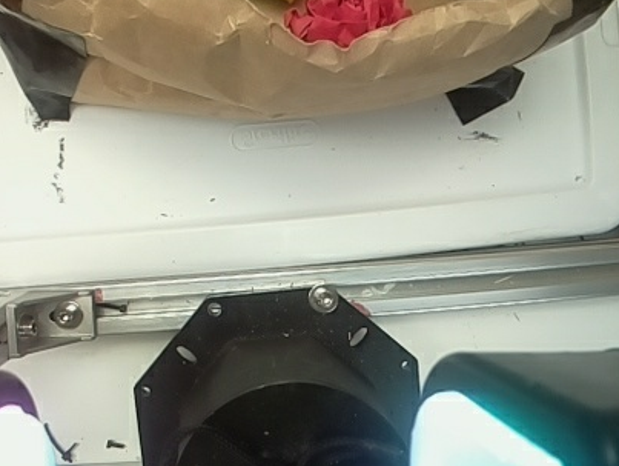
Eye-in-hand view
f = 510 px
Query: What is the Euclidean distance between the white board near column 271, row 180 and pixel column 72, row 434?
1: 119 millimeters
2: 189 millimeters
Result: 2: 189 millimeters
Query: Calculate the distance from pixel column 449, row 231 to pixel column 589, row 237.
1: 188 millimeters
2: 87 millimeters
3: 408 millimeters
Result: 2: 87 millimeters
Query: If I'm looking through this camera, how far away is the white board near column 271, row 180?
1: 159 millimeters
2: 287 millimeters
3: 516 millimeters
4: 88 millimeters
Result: 2: 287 millimeters
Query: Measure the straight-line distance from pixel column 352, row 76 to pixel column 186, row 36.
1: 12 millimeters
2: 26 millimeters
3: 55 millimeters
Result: 3: 55 millimeters
